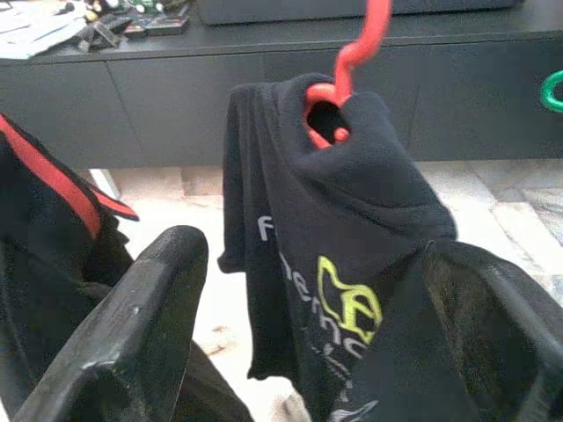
Q: What depth does the camera see pixel [217, 321] at?
A: Approx. 37.0 inches
Q: What's the camera's distance to pixel [347, 112]?
A: Approx. 4.9 inches
Q: Compared with pixel [506, 344], is pixel [197, 286] farther from the camera? True or false?
A: True
Q: Pixel [336, 134] nearer to the lens than pixel [129, 14]? True or false?
A: True
Q: Judge whether pixel [548, 258] lies more than 18 inches away from the camera. True or false?
A: True
Q: If I drew a straight line from pixel [129, 14] to pixel [336, 134], how long would it be?
A: Approx. 44.1 inches
